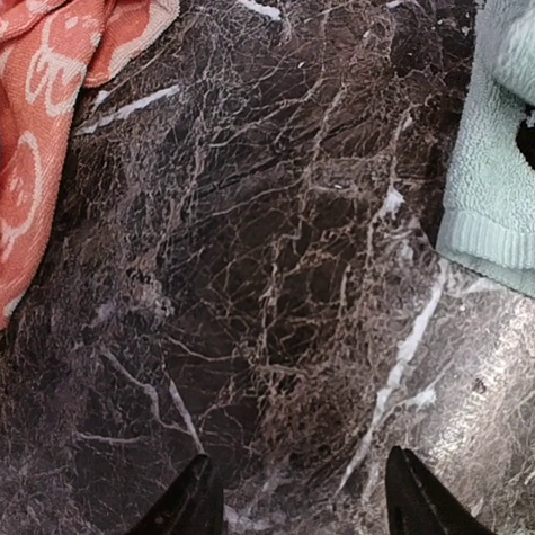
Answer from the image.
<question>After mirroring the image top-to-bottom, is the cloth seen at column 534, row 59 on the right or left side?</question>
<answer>Right</answer>
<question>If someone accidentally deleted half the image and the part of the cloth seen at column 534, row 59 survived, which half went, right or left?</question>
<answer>Left</answer>
